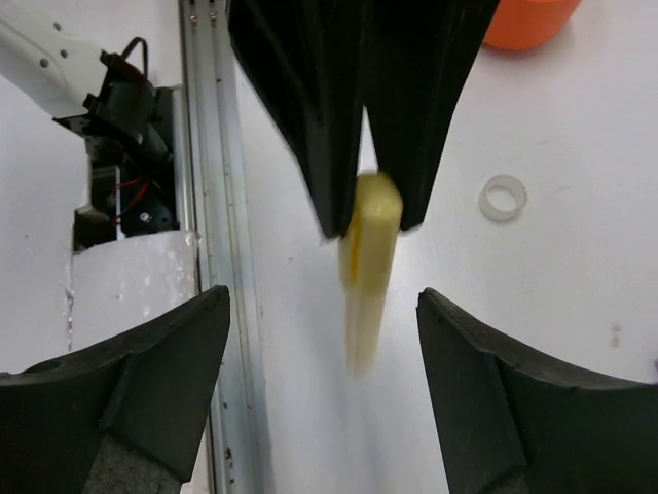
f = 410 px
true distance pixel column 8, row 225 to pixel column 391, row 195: 56.7 centimeters
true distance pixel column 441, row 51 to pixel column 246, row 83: 48.4 centimeters
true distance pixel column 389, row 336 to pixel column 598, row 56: 46.5 centimeters
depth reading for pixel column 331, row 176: 12.2 centimeters
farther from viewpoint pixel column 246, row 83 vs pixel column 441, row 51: pixel column 246, row 83
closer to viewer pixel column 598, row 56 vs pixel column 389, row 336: pixel column 389, row 336
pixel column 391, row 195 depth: 12.9 centimeters
